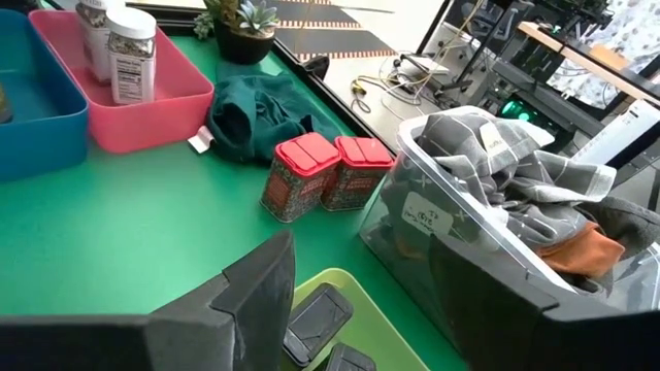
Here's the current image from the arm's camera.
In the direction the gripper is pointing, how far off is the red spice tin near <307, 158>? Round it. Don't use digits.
Twenty-three centimetres
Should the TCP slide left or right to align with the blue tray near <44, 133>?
Left
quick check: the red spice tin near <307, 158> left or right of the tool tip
Left
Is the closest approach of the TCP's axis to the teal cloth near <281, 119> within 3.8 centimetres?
No
